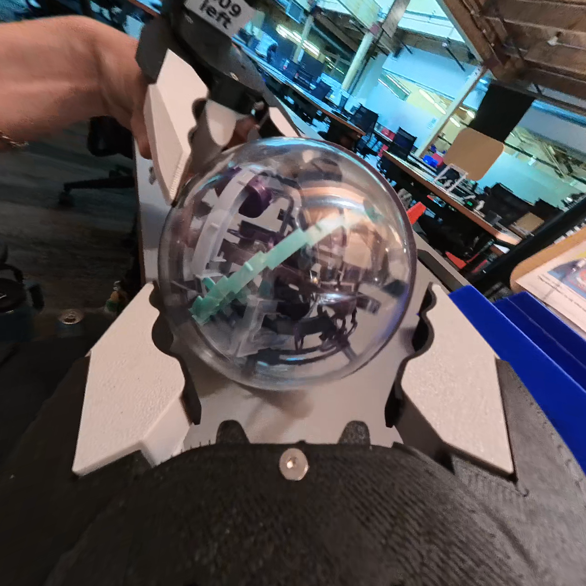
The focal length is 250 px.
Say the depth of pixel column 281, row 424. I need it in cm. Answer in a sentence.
The camera sees pixel column 281, row 424 at a depth of 17.9 centimeters.
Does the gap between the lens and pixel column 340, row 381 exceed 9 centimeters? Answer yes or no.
yes
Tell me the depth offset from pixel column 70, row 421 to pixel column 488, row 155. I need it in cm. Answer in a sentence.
Along the optical axis, pixel column 488, row 155 is offset behind pixel column 70, row 421 by 150.9 centimeters.
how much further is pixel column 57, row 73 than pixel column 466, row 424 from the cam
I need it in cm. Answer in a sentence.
Depth-wise, pixel column 57, row 73 exceeds pixel column 466, row 424 by 12.5 centimeters.
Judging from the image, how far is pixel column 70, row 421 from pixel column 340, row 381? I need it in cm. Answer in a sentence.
Going straight from pixel column 70, row 421 to pixel column 340, row 381 covers 20.4 centimeters.
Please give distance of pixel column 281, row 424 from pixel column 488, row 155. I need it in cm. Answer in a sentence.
Between pixel column 281, row 424 and pixel column 488, row 155, the distance is 211.3 centimeters.
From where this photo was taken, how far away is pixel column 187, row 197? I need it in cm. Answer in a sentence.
From where the picture was taken, pixel column 187, row 197 is about 12.3 centimeters away.
